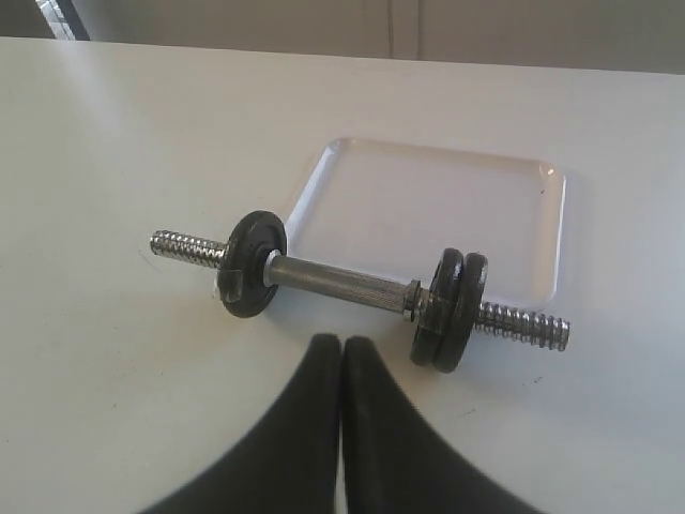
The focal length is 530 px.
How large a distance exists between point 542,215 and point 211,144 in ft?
1.290

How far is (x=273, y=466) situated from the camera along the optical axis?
2.69 inches

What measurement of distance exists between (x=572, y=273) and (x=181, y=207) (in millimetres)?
402

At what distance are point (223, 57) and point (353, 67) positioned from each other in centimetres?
20.7

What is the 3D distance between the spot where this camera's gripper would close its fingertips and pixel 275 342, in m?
0.343

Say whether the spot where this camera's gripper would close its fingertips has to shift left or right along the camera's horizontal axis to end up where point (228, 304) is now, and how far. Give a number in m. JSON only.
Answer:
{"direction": "left", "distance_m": 0.090}

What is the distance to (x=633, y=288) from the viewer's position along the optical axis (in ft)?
1.458

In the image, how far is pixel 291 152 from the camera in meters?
0.622

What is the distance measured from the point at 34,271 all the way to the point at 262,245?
0.883 ft

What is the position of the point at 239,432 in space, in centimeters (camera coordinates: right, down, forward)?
(-7.8, 15.1, 40.5)

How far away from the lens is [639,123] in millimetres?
577

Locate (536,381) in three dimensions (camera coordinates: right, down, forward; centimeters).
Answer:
(14.7, 11.1, 40.2)

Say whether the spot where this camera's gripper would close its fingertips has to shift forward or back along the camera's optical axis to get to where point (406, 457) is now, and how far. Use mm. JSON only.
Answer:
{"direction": "back", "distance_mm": 48}

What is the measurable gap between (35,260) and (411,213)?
1.293 feet

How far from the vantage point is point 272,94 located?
0.707m

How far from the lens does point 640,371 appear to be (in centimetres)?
39.8

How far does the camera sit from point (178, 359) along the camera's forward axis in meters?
0.455

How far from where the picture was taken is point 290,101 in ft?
2.271

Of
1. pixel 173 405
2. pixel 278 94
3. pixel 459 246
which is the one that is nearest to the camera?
pixel 173 405

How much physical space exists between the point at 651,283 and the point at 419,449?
1.466 feet

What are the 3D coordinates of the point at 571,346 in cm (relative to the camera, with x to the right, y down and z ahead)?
(18.0, 8.8, 41.7)

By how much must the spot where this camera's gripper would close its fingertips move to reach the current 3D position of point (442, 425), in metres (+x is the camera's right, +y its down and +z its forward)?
(0.074, 0.108, 0.268)

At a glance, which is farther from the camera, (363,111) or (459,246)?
(363,111)

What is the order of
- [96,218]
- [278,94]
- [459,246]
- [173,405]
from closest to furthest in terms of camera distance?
[173,405], [459,246], [96,218], [278,94]

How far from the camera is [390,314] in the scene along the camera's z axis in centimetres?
45.7

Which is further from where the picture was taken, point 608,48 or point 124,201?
point 608,48

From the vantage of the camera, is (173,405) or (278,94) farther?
(278,94)
